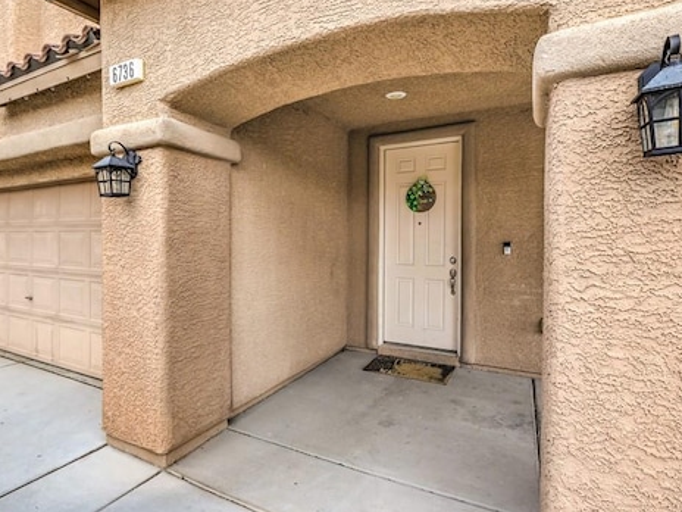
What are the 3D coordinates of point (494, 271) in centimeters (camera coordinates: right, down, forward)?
(189, 18, 501)

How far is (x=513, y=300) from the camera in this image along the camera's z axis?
495 centimetres

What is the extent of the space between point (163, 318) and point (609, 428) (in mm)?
2719

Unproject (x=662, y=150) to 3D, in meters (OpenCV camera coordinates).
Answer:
(1.21, -0.40, 1.54)

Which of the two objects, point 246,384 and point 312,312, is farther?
point 312,312

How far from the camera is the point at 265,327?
4095 millimetres

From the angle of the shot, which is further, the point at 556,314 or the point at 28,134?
the point at 28,134

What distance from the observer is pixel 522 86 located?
421 centimetres

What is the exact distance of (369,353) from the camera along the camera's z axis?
5.66 metres

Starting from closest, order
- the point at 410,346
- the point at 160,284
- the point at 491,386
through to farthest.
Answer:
the point at 160,284 → the point at 491,386 → the point at 410,346

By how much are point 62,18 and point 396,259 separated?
5386 mm

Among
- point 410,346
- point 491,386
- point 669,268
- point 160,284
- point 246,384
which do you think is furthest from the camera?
point 410,346

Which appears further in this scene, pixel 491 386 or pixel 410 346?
pixel 410 346

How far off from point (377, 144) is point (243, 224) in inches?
107

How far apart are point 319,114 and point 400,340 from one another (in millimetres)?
3255

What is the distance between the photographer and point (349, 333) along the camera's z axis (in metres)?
5.85

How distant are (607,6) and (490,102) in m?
3.00

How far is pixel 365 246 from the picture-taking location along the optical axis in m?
5.74

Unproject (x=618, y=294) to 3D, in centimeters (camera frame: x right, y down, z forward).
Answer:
(120, 16, 180)

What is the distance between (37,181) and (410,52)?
4.80 meters

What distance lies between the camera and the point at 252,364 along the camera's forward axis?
3918 mm

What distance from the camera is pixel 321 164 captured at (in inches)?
196

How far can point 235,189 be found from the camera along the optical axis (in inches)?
141
